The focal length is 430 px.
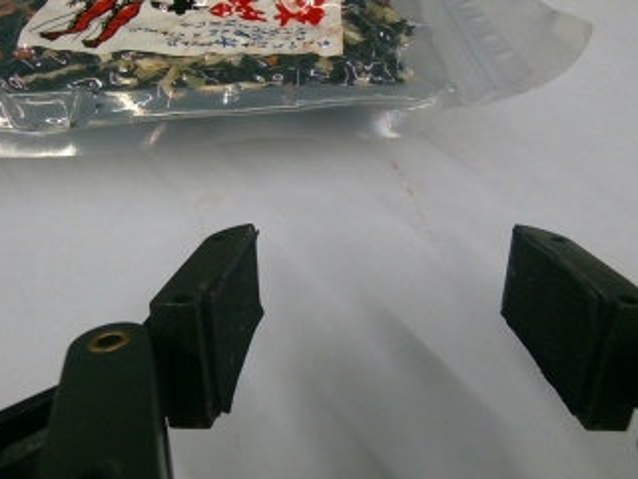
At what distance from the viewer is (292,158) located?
0.166 meters

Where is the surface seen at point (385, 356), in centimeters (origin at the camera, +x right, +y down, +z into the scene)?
(1.9, 3.3, 12.3)

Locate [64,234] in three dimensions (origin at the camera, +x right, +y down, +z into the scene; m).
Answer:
(-0.087, -0.002, 0.152)

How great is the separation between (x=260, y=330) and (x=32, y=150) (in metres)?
0.113

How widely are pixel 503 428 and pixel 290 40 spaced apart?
14.5 centimetres

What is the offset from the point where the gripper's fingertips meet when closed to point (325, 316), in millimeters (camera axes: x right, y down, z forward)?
(-13, 15, 19)

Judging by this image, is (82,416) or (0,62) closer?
(82,416)

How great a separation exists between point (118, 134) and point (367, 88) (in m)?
0.093

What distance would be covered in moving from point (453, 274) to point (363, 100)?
6.6 cm

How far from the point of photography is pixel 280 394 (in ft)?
0.390

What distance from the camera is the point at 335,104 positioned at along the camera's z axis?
14.6 centimetres

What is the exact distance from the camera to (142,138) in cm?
16.9

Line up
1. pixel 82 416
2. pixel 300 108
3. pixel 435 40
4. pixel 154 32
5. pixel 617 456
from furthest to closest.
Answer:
pixel 435 40 > pixel 154 32 > pixel 300 108 > pixel 617 456 > pixel 82 416

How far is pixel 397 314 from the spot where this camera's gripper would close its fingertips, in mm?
24

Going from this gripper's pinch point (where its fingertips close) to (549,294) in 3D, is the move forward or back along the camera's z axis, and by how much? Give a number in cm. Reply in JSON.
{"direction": "back", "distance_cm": 3.0}

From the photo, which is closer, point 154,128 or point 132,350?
point 132,350

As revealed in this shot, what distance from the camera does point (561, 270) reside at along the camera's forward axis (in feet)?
0.258

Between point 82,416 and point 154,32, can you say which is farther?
point 154,32

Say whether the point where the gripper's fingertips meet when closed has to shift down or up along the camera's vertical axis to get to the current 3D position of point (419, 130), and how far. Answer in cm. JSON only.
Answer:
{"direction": "up", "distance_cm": 5.2}

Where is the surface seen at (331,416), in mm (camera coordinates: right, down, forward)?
(4, 47, 115)

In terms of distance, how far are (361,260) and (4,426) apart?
3.89 inches

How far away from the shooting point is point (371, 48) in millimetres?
161

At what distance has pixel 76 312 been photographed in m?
0.136

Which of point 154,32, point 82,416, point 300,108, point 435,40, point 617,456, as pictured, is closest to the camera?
point 82,416

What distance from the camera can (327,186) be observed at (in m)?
0.158

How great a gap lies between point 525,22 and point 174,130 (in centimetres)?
18.2

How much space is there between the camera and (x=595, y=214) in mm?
148
